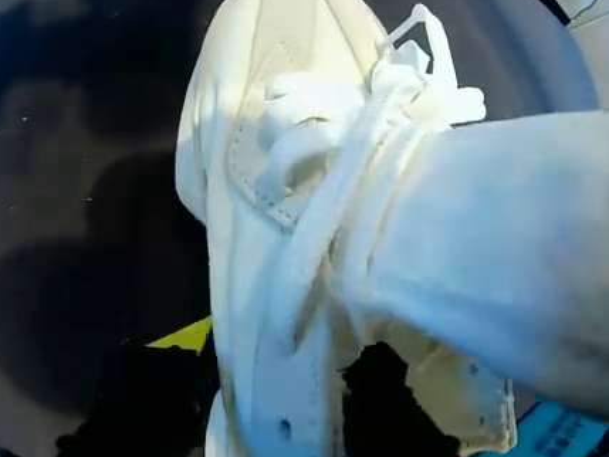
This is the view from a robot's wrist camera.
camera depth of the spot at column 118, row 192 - 12 cm
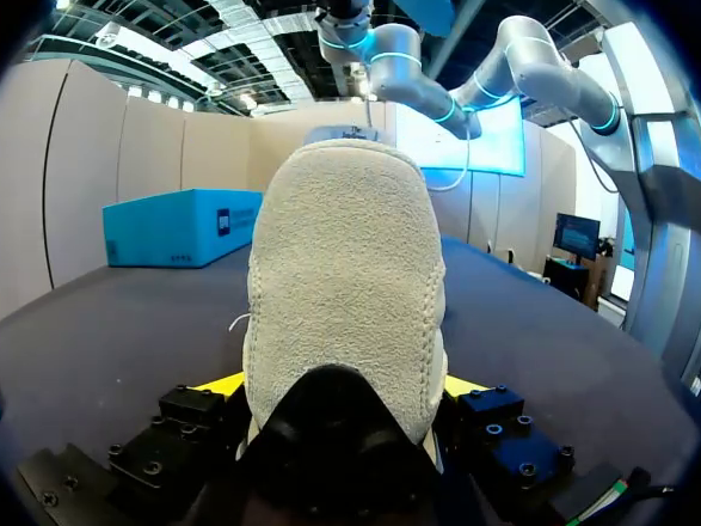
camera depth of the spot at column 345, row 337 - 7 cm
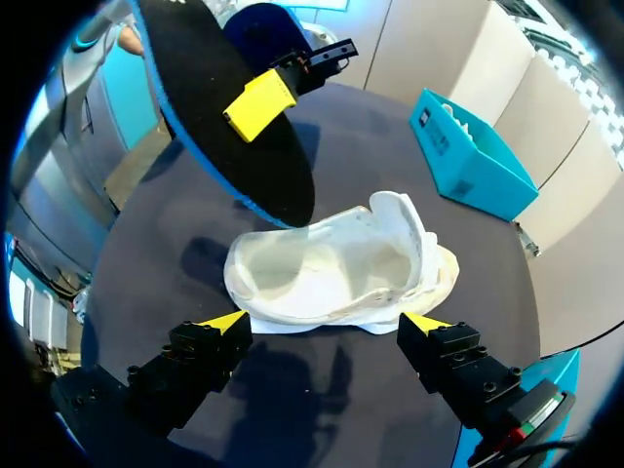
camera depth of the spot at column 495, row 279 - 31 cm
